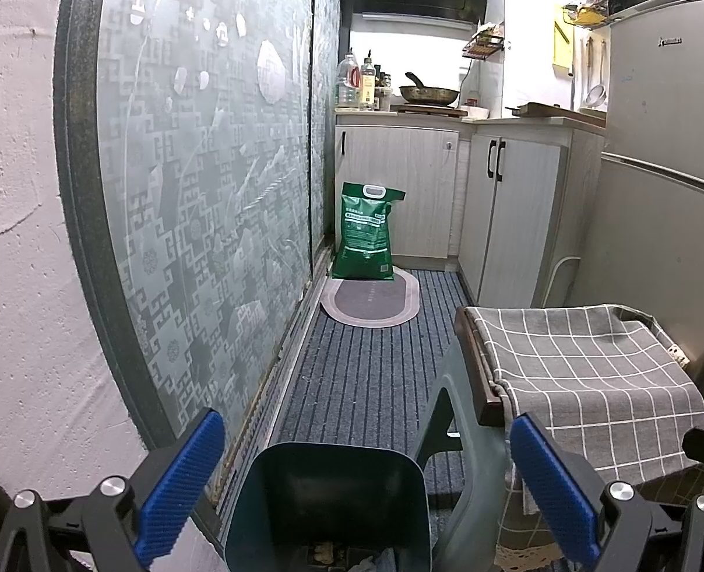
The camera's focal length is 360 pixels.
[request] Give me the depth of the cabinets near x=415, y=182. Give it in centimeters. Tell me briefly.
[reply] Roughly 153.4cm from the viewpoint.
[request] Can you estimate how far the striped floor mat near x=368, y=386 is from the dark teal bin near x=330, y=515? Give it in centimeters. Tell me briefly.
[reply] roughly 48.9cm
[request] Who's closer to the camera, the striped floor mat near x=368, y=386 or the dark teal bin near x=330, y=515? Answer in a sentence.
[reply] That would be the dark teal bin.
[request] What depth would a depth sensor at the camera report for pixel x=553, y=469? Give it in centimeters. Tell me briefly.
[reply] About 7.2cm.
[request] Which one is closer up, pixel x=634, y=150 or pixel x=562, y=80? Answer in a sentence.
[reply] The closer one is pixel x=634, y=150.
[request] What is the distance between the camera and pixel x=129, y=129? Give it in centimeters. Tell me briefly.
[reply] 28.0cm from the camera.
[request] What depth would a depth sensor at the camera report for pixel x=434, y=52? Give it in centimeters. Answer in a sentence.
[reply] I'd estimate 167.0cm.
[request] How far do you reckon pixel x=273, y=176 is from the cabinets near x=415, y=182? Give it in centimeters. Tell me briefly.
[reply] About 92.5cm apart.
